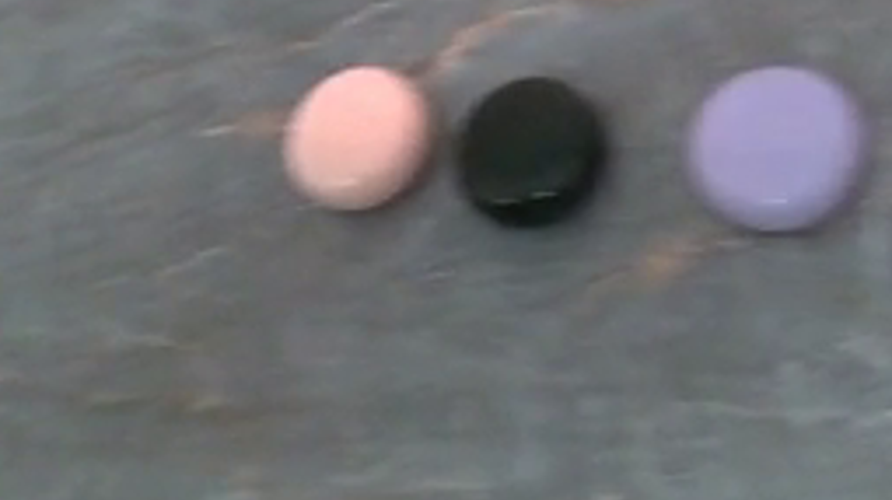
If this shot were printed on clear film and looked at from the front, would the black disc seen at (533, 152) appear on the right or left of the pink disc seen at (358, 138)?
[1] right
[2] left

[1]

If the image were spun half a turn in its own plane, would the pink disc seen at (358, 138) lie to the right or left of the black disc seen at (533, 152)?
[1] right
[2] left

[1]

